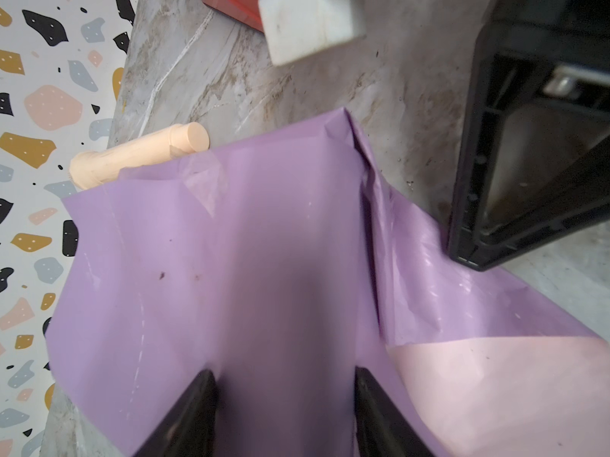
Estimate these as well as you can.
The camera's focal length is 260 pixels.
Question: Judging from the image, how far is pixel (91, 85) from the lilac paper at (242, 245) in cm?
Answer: Measured in 3D, the distance from pixel (91, 85) to the lilac paper at (242, 245) is 46.8 centimeters.

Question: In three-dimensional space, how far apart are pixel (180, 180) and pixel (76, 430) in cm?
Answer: From pixel (180, 180) to pixel (76, 430) it is 40.8 centimeters.

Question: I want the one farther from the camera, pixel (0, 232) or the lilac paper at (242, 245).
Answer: Measured from the camera, the farther of pixel (0, 232) and the lilac paper at (242, 245) is pixel (0, 232).

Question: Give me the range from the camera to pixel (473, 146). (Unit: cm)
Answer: The depth of pixel (473, 146) is 8.6 centimeters.

